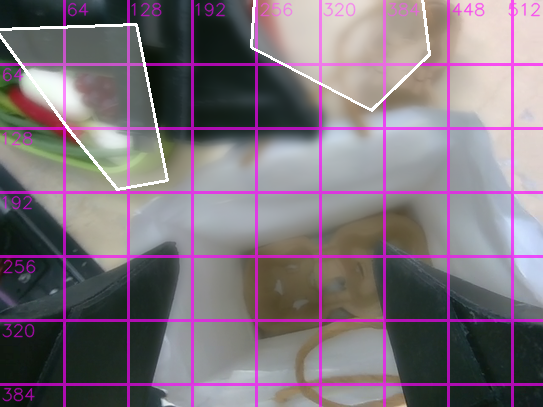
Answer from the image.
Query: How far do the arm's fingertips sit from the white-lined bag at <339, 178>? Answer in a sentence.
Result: Distance is 104 mm.
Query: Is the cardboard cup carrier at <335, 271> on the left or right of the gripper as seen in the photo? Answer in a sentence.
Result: Pretty sure it's right.
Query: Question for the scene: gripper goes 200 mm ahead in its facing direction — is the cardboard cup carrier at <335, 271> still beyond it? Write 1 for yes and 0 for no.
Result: 0
